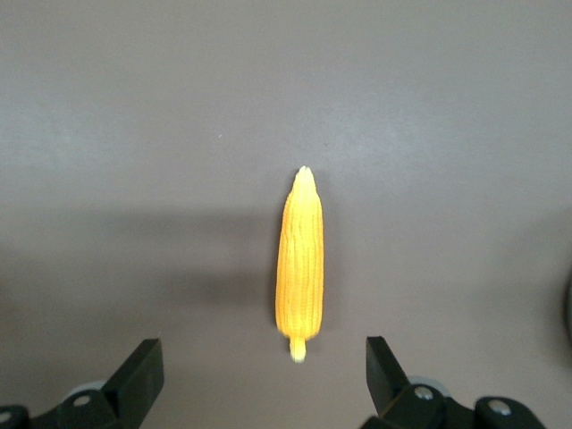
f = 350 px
the corn tip-to-tip length = 21.3 cm
the corn physical width = 4.6 cm
